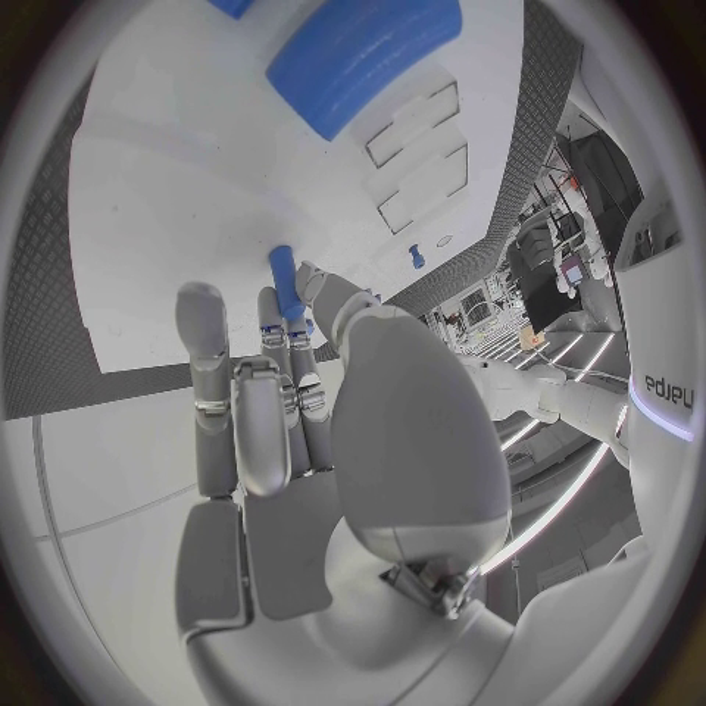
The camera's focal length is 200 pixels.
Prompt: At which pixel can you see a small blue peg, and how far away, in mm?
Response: [283, 278], 121 mm

